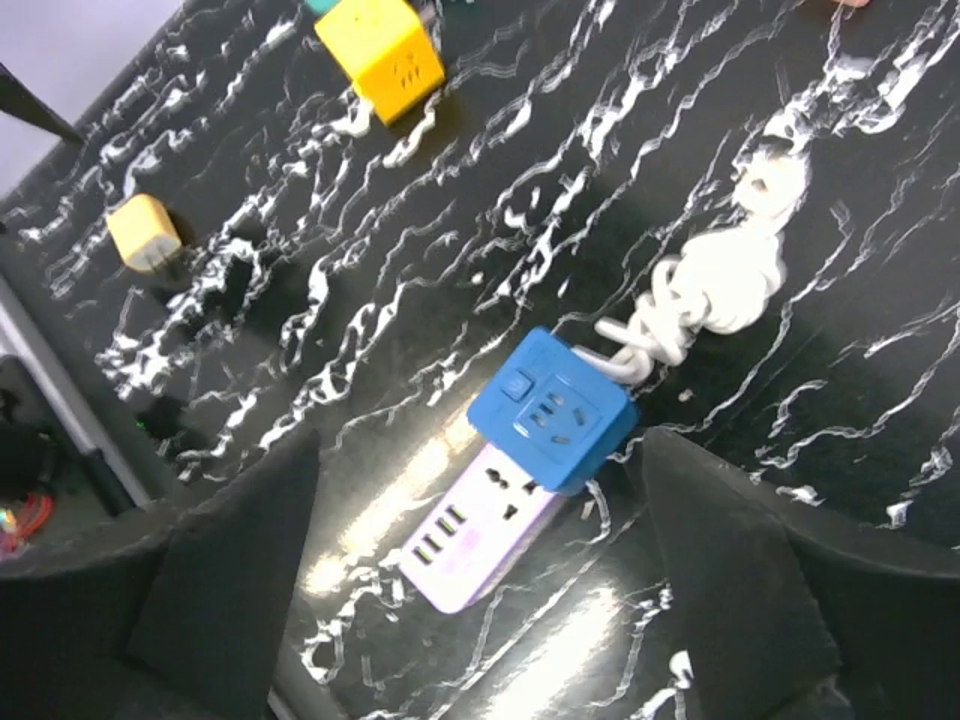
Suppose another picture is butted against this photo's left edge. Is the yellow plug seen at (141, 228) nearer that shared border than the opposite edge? yes
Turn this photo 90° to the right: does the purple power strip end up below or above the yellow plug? below
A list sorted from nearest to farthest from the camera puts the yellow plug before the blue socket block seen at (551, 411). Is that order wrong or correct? wrong
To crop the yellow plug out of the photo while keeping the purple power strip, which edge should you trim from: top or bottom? top
